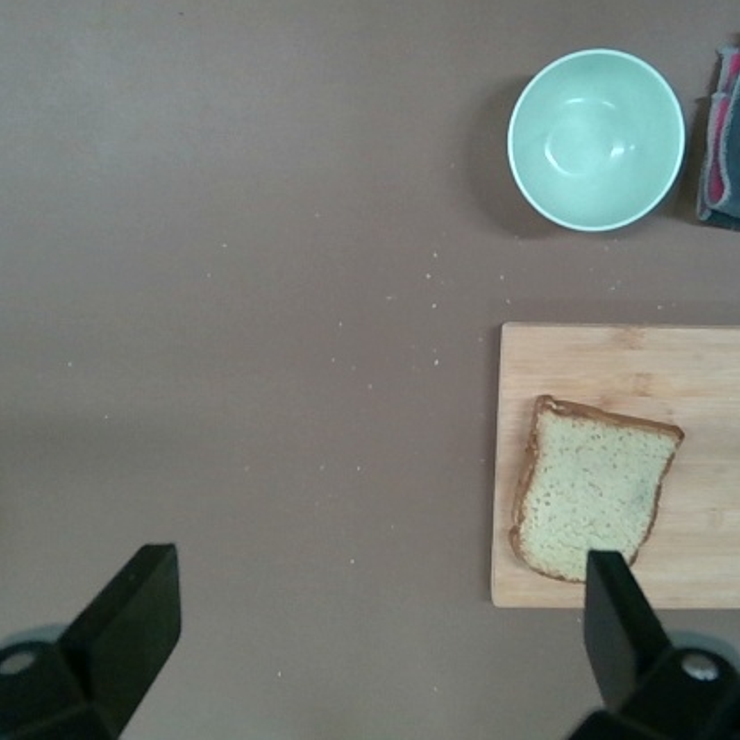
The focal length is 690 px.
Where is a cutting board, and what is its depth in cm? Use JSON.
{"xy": [712, 553], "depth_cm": 56.3}
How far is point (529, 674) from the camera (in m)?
0.593
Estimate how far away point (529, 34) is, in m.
0.503
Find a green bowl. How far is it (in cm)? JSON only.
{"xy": [597, 118], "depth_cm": 49.7}
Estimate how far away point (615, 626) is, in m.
0.121
